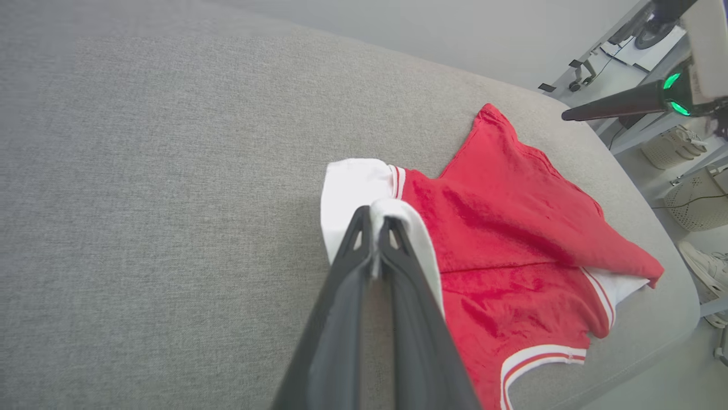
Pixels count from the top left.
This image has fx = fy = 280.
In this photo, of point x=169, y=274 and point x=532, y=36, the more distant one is point x=532, y=36.
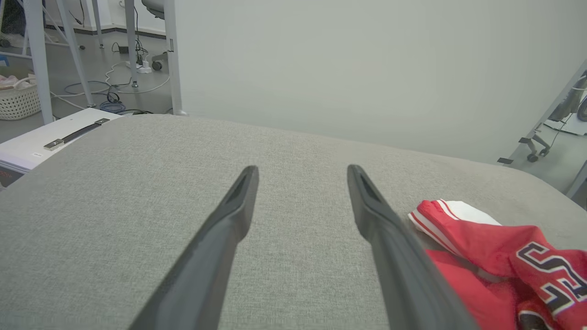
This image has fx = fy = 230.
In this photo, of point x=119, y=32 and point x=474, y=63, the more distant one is point x=119, y=32.
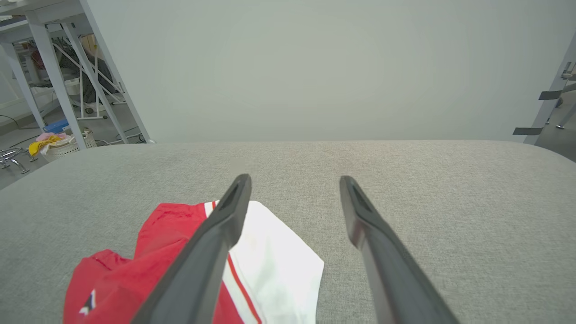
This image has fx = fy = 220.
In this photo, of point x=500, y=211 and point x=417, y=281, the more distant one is point x=500, y=211.
